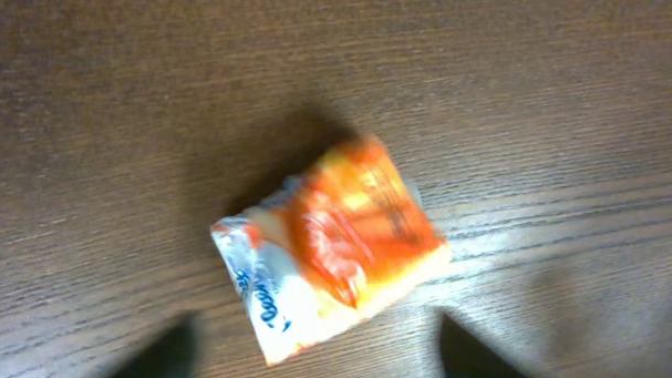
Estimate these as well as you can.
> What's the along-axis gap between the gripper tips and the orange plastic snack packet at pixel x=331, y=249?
1.9 cm
